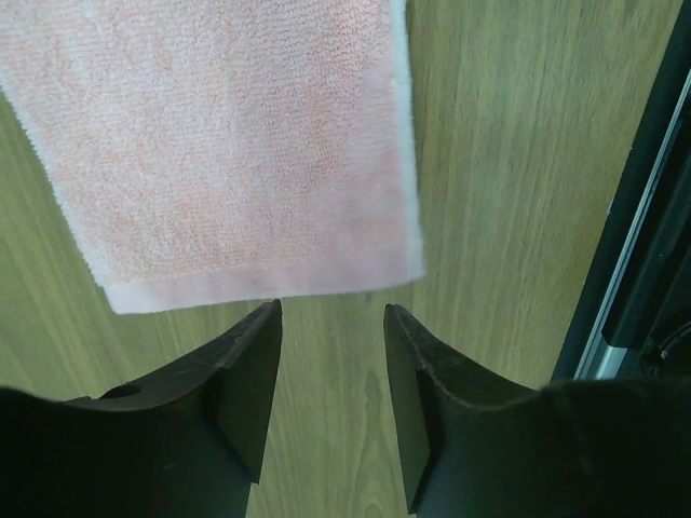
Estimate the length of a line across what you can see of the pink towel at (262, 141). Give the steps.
Real size ≈ 17.1 cm
Edge pixels: (40, 158), (412, 131)
Size in the image = sqrt((412 - 40)^2 + (158 - 131)^2) = 373 px
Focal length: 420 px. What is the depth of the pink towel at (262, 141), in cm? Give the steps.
Distance = focal length * real size / size in the image = 420 * 17.1 / 373 = 19.3 cm
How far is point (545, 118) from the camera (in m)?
0.165
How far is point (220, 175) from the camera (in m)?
0.191
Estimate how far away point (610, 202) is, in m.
0.180
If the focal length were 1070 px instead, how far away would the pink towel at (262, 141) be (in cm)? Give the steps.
Distance = focal length * real size / size in the image = 1070 * 17.1 / 373 = 49.1 cm
